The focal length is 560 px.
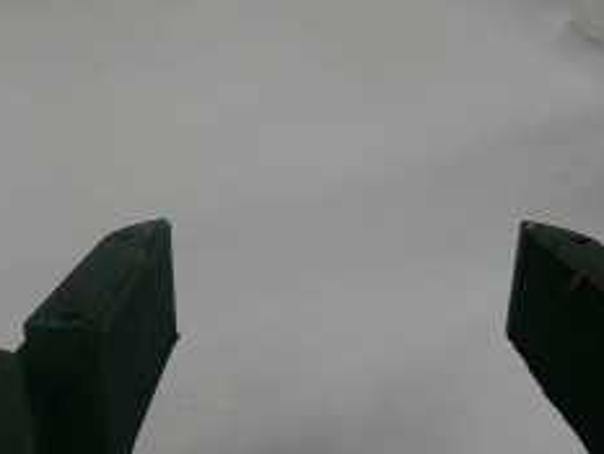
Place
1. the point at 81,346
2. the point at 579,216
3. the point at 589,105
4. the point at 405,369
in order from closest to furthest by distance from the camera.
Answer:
the point at 81,346 < the point at 405,369 < the point at 579,216 < the point at 589,105

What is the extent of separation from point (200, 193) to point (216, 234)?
0.026m

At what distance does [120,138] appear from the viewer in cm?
26.8

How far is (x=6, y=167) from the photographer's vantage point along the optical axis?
0.825 ft

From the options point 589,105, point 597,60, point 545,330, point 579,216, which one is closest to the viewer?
point 545,330

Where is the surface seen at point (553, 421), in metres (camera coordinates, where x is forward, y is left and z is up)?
(0.171, -0.076, -0.059)

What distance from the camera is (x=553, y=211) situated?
0.779 feet

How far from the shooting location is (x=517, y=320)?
0.108m

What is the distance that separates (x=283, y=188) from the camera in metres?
0.245

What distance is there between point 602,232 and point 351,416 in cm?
13.4

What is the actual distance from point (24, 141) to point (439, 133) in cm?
20.0

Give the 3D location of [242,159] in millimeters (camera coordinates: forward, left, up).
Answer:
(259, 28, 31)

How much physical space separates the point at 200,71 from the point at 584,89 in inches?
8.28

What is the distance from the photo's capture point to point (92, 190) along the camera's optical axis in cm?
24.1

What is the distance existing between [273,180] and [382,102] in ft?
0.276

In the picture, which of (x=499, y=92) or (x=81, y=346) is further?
(x=499, y=92)

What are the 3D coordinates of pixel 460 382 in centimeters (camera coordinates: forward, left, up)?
(18.0, -5.0, -5.0)

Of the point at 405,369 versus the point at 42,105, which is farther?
the point at 42,105

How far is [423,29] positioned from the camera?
355 millimetres

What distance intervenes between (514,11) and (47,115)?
298 mm

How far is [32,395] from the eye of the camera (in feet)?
0.211

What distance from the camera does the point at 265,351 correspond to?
0.612 ft
